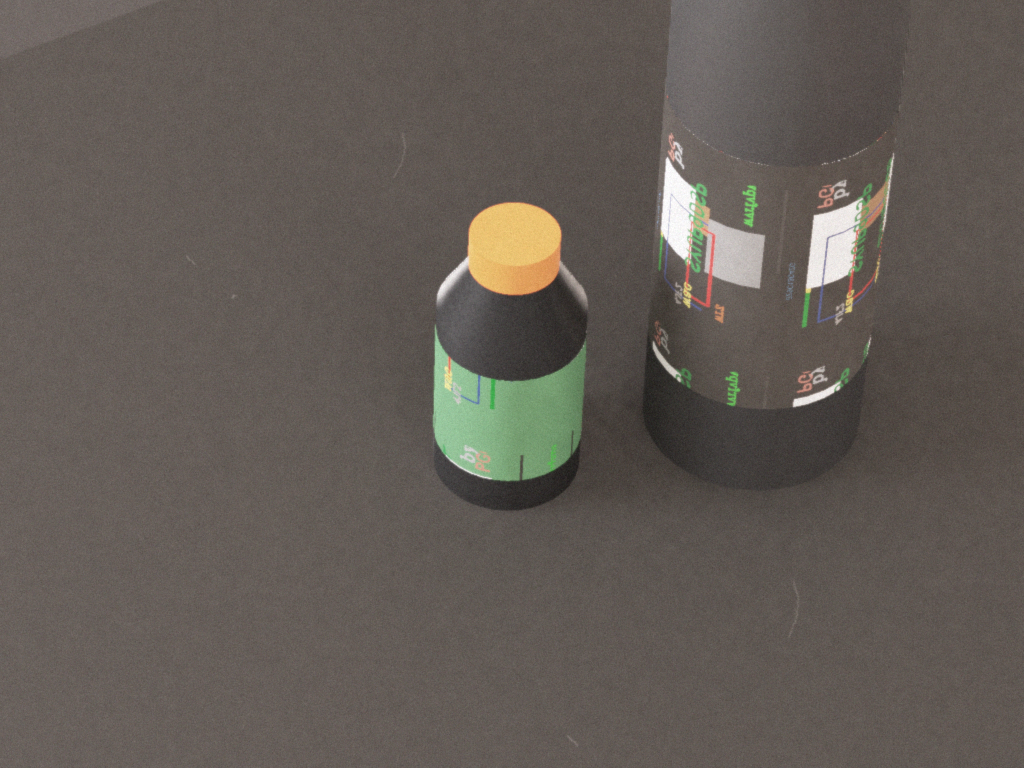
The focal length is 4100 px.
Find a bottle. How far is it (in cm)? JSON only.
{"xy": [509, 364], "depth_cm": 134.4}
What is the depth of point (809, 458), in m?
1.400
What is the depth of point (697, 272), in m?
1.344
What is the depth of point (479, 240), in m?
1.334
